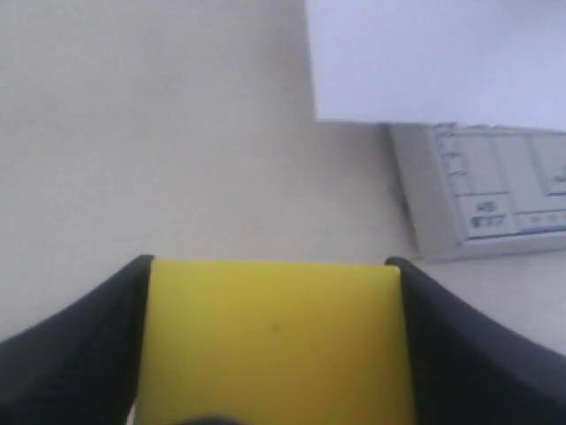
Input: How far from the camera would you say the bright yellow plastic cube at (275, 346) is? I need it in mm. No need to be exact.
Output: Approx. 93mm
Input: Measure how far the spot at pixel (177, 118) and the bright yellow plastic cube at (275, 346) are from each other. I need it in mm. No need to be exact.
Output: Approx. 147mm
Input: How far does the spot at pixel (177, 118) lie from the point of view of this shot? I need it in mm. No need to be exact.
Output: Approx. 213mm
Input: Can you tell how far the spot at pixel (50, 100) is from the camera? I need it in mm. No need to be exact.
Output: Approx. 201mm
